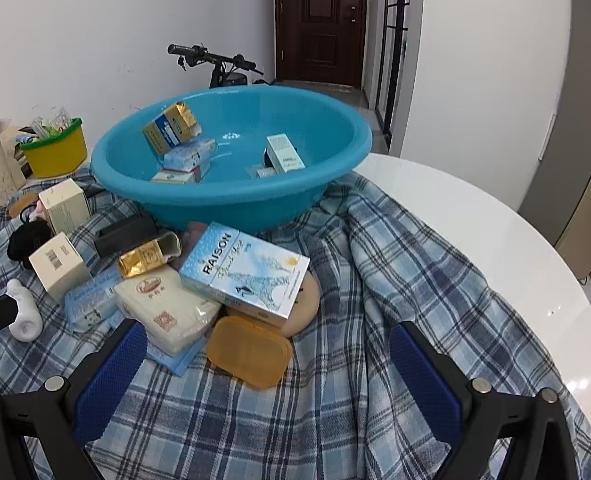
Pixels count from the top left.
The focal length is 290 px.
- the soap case at pixel (249,357) camera distance: 19.4 cm.
- real distance the surface at (270,49) to the soap case at pixel (249,357): 382.2 cm.
- depth to the surface at (461,53): 102.8 cm.
- Euclidean distance the surface at (221,162) to the surface at (238,244): 24.8 cm.
- nearer the camera, the surface at (221,162) or the surface at (238,244): The surface at (238,244).
- shallower of the surface at (270,49) and the surface at (17,192): The surface at (17,192).
